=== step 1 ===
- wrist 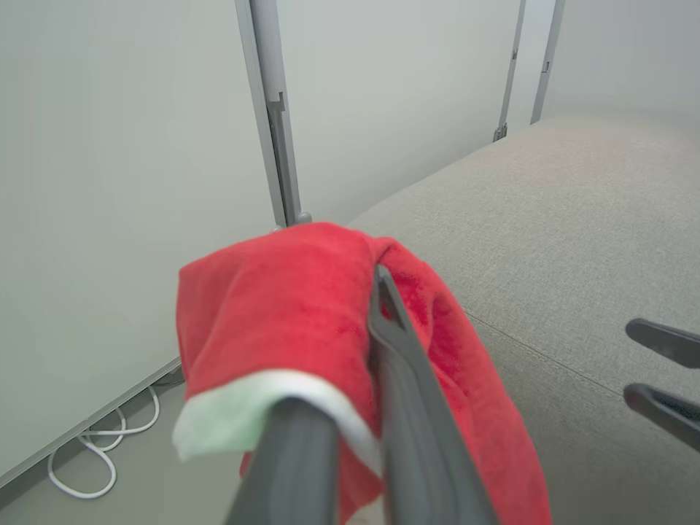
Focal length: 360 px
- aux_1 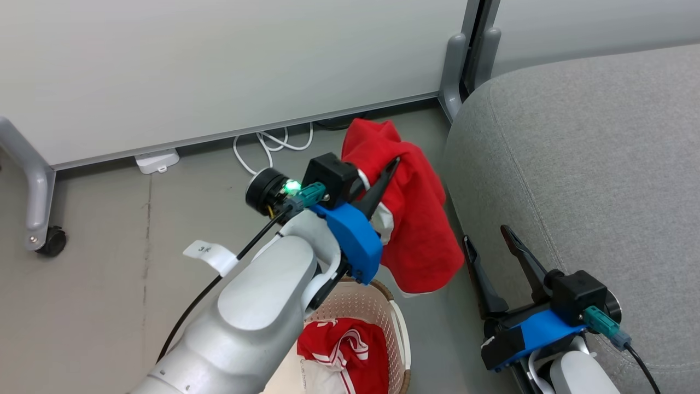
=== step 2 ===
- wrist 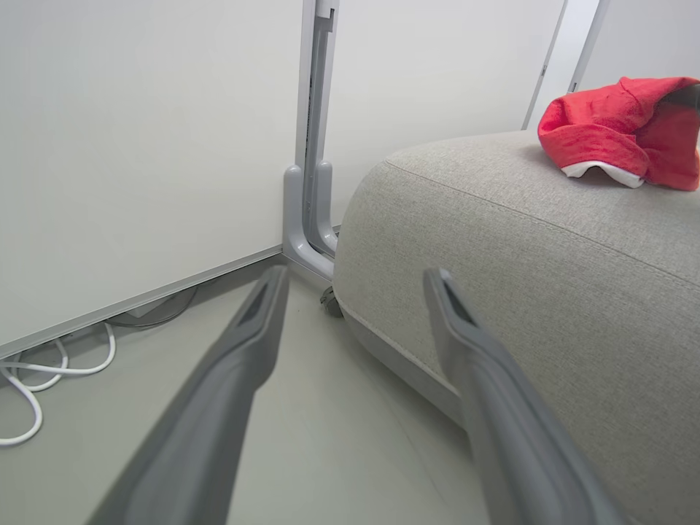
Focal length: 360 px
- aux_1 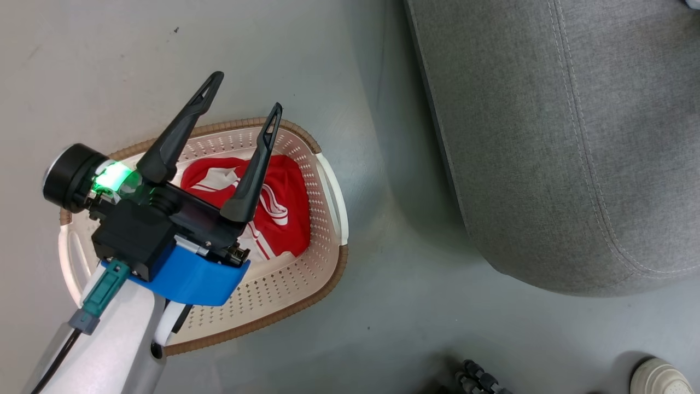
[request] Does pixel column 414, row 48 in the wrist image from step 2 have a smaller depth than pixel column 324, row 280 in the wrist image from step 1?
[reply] nope
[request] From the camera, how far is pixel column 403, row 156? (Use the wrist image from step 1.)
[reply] around 100.5 centimetres
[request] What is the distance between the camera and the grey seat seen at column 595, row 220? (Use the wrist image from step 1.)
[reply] around 46.8 centimetres
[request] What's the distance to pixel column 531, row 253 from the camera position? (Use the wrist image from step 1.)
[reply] around 42.4 centimetres
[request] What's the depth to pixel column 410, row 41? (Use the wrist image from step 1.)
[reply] around 83.6 centimetres
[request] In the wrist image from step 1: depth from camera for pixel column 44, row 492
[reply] around 59.0 centimetres
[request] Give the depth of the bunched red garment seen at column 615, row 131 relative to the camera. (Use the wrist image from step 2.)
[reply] around 32.3 centimetres
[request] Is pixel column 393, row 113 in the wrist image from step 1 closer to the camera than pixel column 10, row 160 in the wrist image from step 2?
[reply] nope
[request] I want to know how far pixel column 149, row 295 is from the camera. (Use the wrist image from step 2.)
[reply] around 56.7 centimetres
